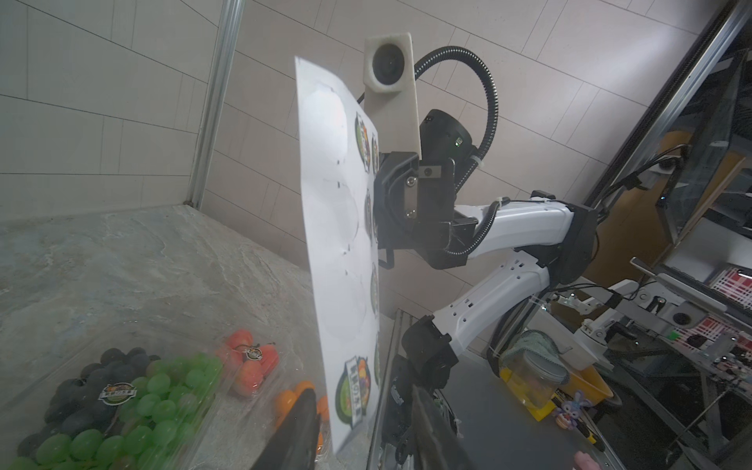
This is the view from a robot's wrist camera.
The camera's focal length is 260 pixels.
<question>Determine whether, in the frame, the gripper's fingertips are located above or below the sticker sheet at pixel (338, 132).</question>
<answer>Below.</answer>
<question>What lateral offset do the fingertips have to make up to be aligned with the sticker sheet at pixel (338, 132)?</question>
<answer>0.9 centimeters left.</answer>
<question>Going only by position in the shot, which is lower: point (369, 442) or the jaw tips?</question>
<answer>Point (369, 442).</answer>
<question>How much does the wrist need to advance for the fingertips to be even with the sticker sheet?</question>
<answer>~3.5 centimeters.</answer>
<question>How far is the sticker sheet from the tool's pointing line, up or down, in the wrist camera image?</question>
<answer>8.0 centimeters up.</answer>
